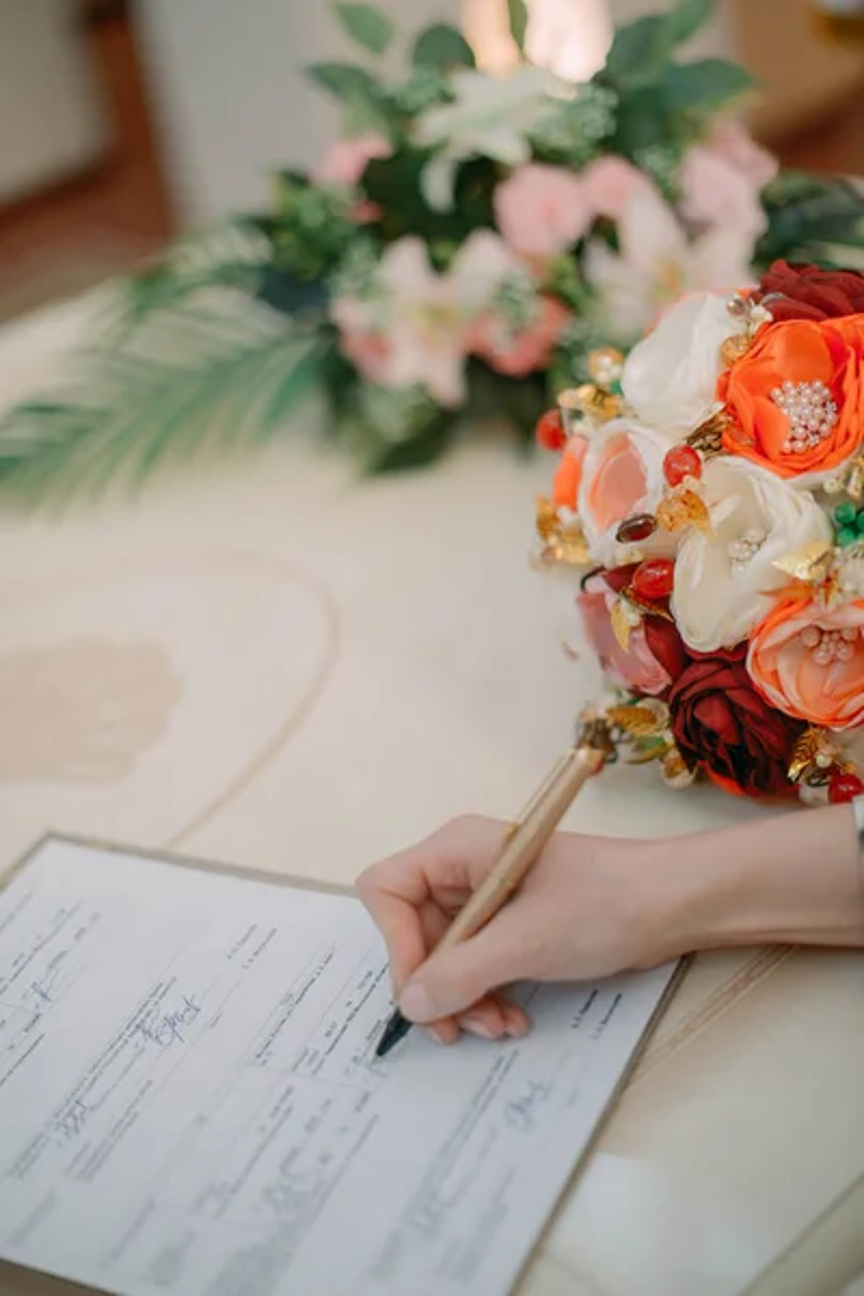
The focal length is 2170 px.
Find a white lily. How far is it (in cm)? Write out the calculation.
Position in the image: (424, 316)
Edges: (366, 374), (497, 236)
Apparent size = √((497 - 366)² + (374 - 236)²) = 190 px
Physical size ≈ 9.8 cm
Depth = focal length · physical size / apparent size = 2170 · 9.8 / 190 = 111.9 cm
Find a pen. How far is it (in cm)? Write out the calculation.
Position in the image: (513, 858)
Edges: (376, 1055), (590, 746)
Apparent size = √((590 - 376)² + (1055 - 746)²) = 376 px
Physical size ≈ 12.9 cm
Depth = focal length · physical size / apparent size = 2170 · 12.9 / 376 = 74.4 cm
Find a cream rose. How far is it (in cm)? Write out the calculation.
Position in the image: (739, 551)
Edges: (696, 651), (776, 478)
Apparent size = √((776 - 696)² + (651 - 478)²) = 191 px
Physical size ≈ 6.6 cm
Depth = focal length · physical size / apparent size = 2170 · 6.6 / 191 = 75.0 cm
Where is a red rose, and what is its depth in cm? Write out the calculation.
Position in the image: (731, 726)
Edges: (685, 668), (783, 791)
Apparent size = √((783 - 685)² + (791 - 668)²) = 157 px
Physical size ≈ 5.6 cm
Depth = focal length · physical size / apparent size = 2170 · 5.6 / 157 = 77.4 cm
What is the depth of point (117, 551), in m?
1.12
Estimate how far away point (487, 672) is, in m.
0.94
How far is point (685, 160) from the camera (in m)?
1.08
